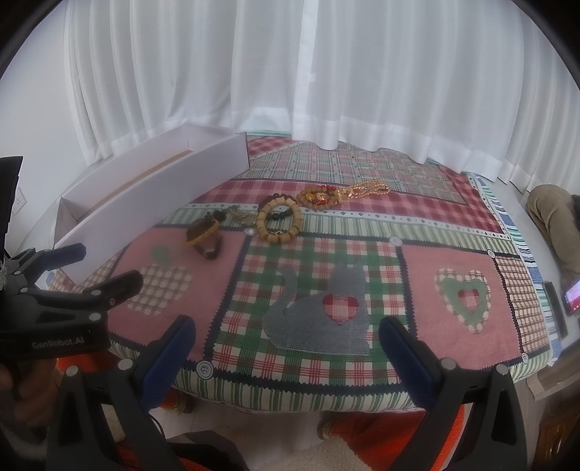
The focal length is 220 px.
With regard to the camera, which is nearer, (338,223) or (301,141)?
(338,223)

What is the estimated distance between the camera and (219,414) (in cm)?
62.2

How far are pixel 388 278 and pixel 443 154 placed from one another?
0.55m

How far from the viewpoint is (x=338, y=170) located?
502 mm

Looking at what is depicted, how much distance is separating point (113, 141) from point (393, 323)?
3.765 ft

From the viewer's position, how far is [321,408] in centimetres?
19.0

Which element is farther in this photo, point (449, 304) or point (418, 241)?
point (418, 241)

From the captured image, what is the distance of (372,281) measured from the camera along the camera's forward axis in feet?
0.96

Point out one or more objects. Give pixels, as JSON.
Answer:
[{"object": "wooden bracelet", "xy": [278, 219]}]

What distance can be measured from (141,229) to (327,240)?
1.142ft

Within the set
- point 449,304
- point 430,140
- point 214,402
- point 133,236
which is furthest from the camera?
point 430,140

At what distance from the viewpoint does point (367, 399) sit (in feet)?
0.61

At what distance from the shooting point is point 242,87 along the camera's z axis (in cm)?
56.0

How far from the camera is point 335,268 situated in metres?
0.31

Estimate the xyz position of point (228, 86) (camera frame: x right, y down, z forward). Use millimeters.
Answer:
(-190, -543, 575)

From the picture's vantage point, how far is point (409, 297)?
270mm

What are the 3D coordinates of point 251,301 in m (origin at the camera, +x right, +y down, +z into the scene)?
(-0.045, 0.067, 0.279)

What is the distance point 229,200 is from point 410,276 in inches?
13.96
